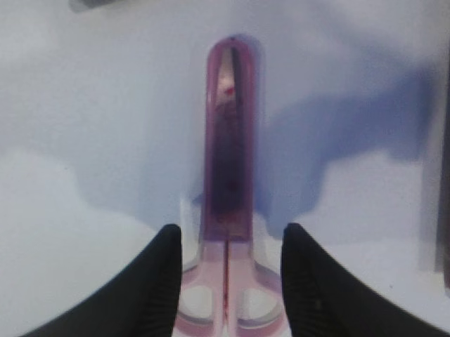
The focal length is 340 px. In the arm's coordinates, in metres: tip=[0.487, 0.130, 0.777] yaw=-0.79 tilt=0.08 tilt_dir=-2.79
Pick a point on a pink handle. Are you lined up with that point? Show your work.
Pink handle: at (207, 274)
Spot straight below the gripper: (232, 234)
Error right in the image: about -0.010 m
Error up in the image: about -0.023 m
Image right, in the arm's axes = (cos(yaw), sin(yaw)) = (cos(-0.79), sin(-0.79)) = (0.704, -0.710)
Image up, in the arm's axes = (-sin(yaw), cos(yaw)) = (0.710, 0.704)
Move = error right * image right + error up * image up = -0.010 * (0.704, -0.710) + (-0.023) * (0.710, 0.704) = (-0.023, -0.009) m
New position = tip + move = (0.487, 0.130) + (-0.023, -0.009) = (0.464, 0.121) m
Length of the move = sqrt((-0.023)^2 + (-0.009)^2) = 0.025 m
Lined up (within 0.02 m)? 0.025 >= 0.02, so no
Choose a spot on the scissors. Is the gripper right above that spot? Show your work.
Scissors: at (227, 269)
Spot straight below the gripper: (232, 234)
Error right in the image: about -0.002 m
Error up in the image: about -0.019 m
Image right, in the arm's axes = (cos(yaw), sin(yaw)) = (cos(-0.79), sin(-0.79)) = (0.704, -0.710)
Image up, in the arm's axes = (-sin(yaw), cos(yaw)) = (0.710, 0.704)
Move = error right * image right + error up * image up = -0.002 * (0.704, -0.710) + (-0.019) * (0.710, 0.704) = (-0.015, -0.012) m
New position = tip + move = (0.487, 0.130) + (-0.015, -0.012) = (0.472, 0.118) m
Length of the move = sqrt((-0.015)^2 + (-0.012)^2) = 0.019 m
Lined up (within 0.02 m)? 0.019 < 0.02, so yes
